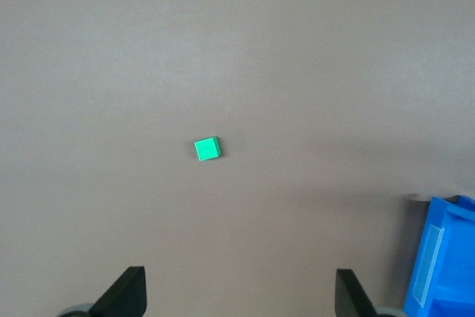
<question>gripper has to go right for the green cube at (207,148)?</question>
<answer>No</answer>
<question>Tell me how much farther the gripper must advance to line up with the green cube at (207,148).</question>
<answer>42.0 cm</answer>
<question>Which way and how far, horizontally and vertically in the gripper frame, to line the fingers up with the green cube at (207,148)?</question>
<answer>Left: 8.6 cm, then up: 5.8 cm</answer>
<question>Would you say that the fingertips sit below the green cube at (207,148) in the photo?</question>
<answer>Yes</answer>
